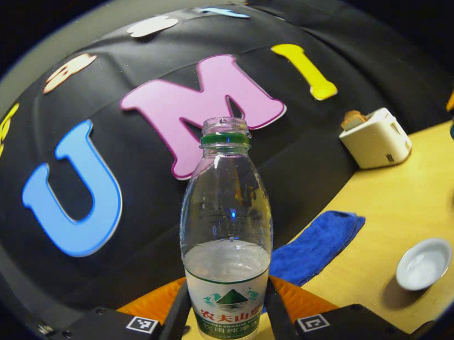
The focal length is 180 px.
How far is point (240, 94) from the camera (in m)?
0.381
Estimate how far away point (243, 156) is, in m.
0.101
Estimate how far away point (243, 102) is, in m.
0.383
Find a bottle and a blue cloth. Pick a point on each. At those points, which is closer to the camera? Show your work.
Bottle: pixel (225, 219), depth ~ 9.6 cm
Blue cloth: pixel (326, 234), depth ~ 33.4 cm
Depths: 9.6 < 33.4
Answer: bottle
